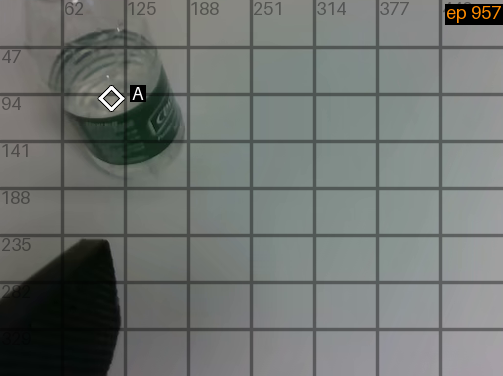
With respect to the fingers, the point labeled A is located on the left.
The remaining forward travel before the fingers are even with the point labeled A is 7.4 inches.
